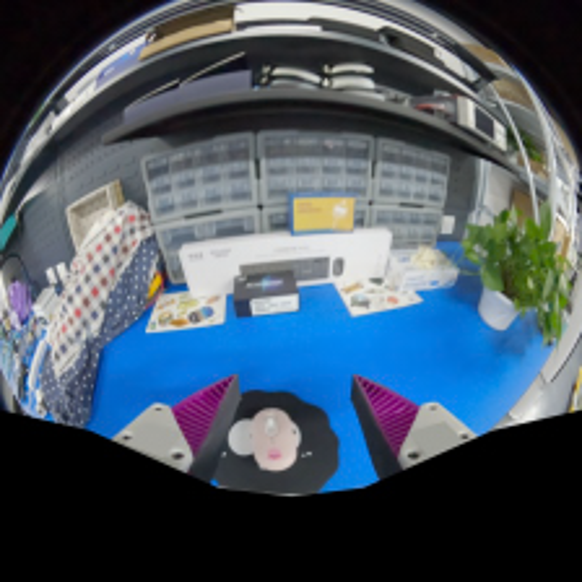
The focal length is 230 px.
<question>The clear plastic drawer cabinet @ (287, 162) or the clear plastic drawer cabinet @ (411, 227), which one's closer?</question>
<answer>the clear plastic drawer cabinet @ (287, 162)</answer>
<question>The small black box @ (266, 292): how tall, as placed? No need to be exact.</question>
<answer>6 centimetres</answer>
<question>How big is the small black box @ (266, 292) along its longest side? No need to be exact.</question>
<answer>14 centimetres</answer>
